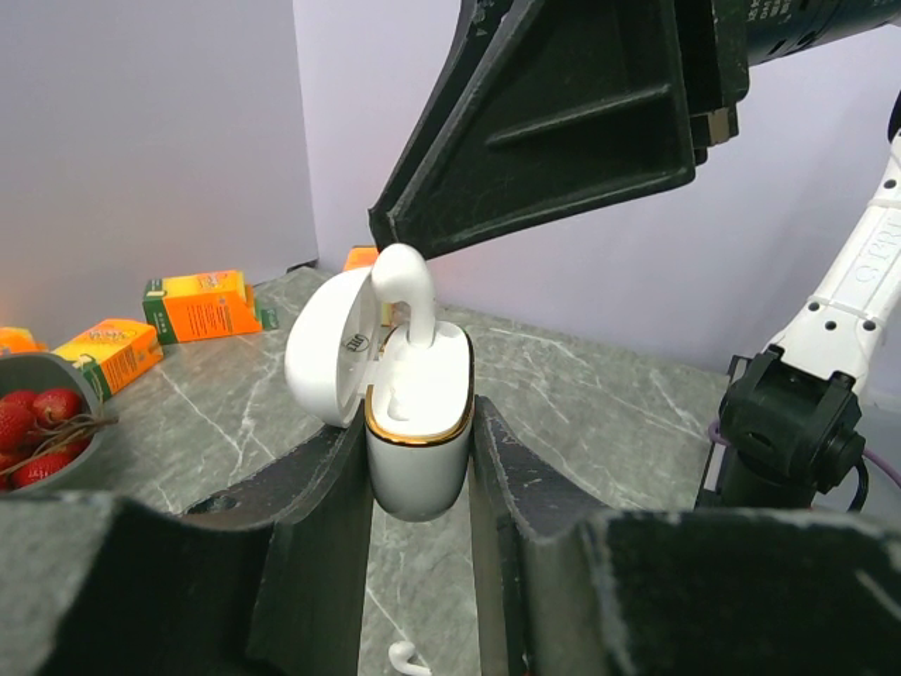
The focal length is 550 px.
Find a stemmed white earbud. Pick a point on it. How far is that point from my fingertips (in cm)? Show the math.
Where the fingertips would meet: at (426, 407), depth ≈ 14.9 cm
Stemmed white earbud: at (401, 288), depth ≈ 13.0 cm
Ahead = object depth - fingertip depth = 13.0 - 14.9 = -1.9 cm
Right of the fingertips ≈ -0.5 cm
Down from the fingertips ≈ -3.0 cm
Distance = √(ahead² + right² + down²) = √((-1.9)² + (-0.5)² + (-3.0)²) = 3.6 cm
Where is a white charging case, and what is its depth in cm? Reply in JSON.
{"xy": [418, 451], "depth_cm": 10.7}
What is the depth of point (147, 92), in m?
0.699
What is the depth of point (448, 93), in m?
0.169
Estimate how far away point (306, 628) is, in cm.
7.1
